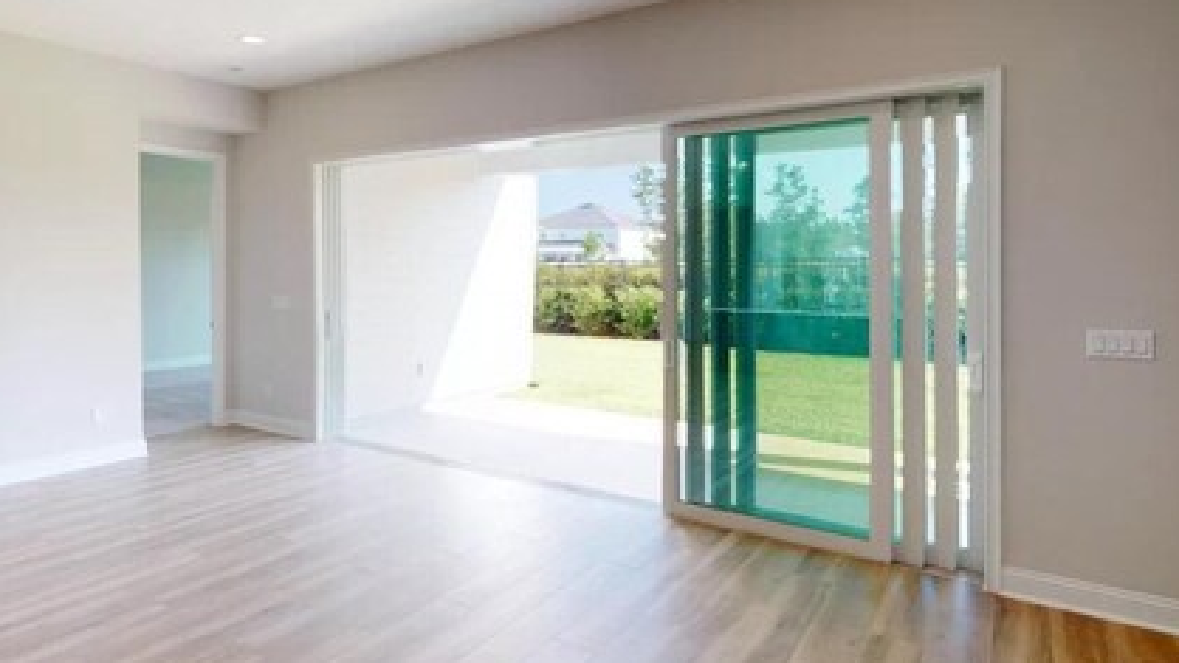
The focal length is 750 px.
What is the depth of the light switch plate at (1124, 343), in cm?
299.0
